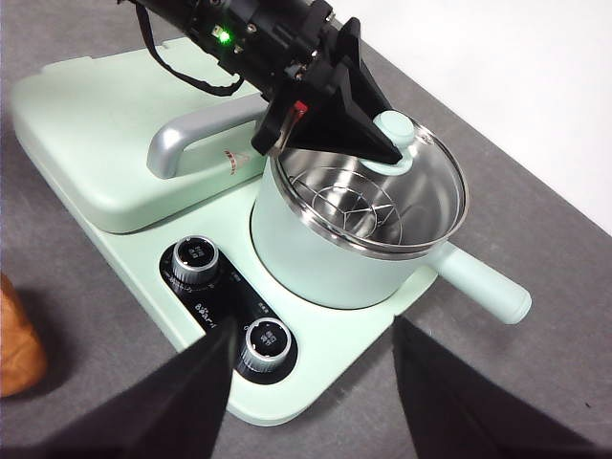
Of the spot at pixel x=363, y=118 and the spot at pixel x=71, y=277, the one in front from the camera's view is the spot at pixel x=363, y=118.
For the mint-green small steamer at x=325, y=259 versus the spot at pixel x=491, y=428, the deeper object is the mint-green small steamer at x=325, y=259.
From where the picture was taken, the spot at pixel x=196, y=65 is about 43.9 centimetres away.
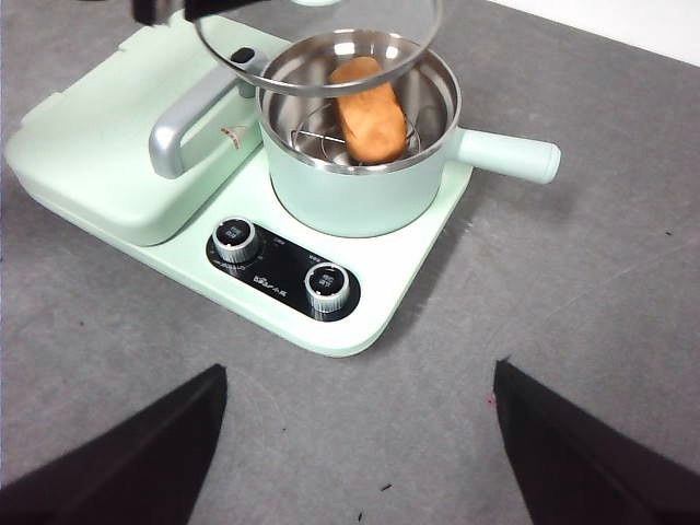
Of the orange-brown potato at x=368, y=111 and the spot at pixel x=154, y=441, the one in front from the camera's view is the spot at pixel x=154, y=441.
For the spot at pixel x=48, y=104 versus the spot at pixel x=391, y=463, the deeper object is the spot at pixel x=48, y=104.
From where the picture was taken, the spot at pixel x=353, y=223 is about 39.1 centimetres away.
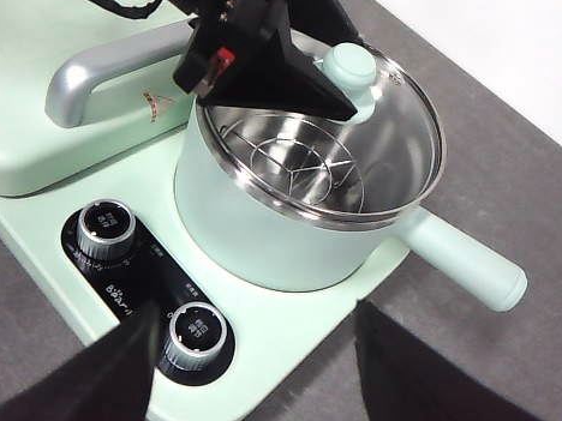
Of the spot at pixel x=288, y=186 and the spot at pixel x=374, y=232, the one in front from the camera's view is the spot at pixel x=374, y=232.
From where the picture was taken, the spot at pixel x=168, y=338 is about 29.9 centimetres away.
